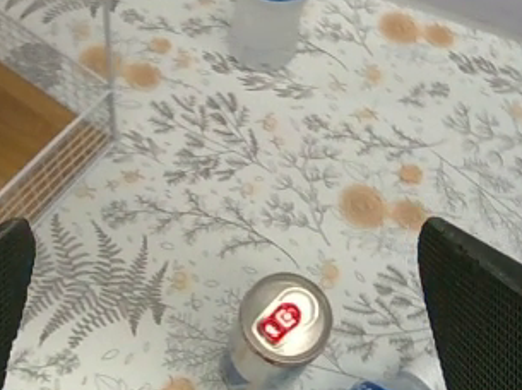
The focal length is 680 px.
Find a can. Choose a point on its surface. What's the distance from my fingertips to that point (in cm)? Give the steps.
Where the fingertips would meet: pixel (223, 232), depth ≈ 14.9 cm
Can: pixel (281, 330), depth ≈ 36.6 cm
Forward = object depth − fingertip depth = 36.6 − 14.9 = 21.7 cm
Right of the fingertips ≈ 2.9 cm
Down from the fingertips ≈ 8.2 cm
Distance = √(forward² + right² + down²) = √(21.7² + 2.9² + 8.2²) = 23.4 cm
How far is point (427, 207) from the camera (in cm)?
56.4
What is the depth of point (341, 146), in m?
0.586
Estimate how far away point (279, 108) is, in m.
0.600
